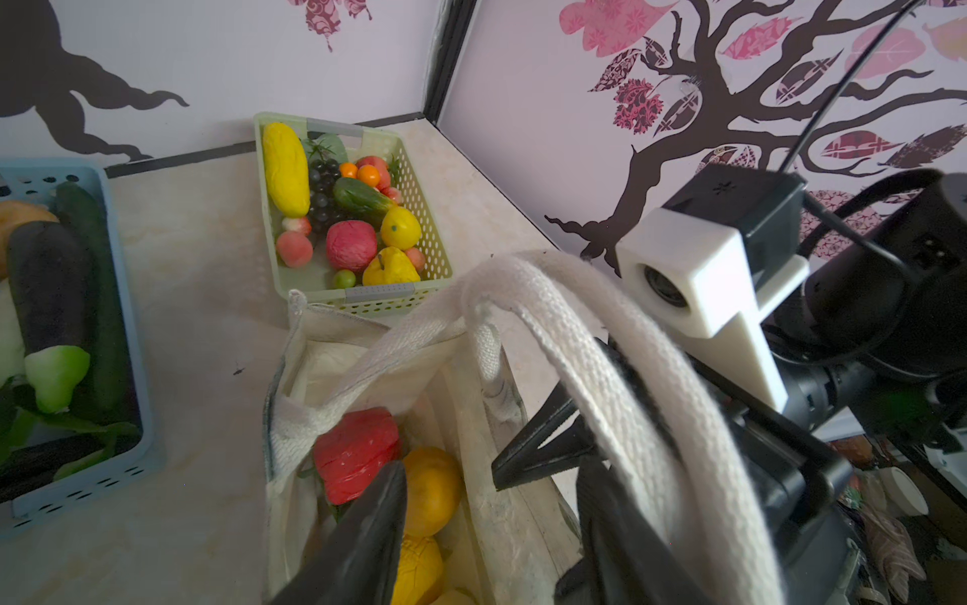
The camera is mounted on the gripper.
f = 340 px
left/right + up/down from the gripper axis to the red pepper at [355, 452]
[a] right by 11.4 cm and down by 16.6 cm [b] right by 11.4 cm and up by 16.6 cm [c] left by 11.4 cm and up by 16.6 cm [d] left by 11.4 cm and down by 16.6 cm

d

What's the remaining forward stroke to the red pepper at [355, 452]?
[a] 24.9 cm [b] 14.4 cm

b

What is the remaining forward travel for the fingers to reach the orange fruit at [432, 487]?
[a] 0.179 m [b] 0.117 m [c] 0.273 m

b

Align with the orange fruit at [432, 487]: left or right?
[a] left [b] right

a

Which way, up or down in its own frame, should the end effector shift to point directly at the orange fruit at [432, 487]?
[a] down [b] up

a

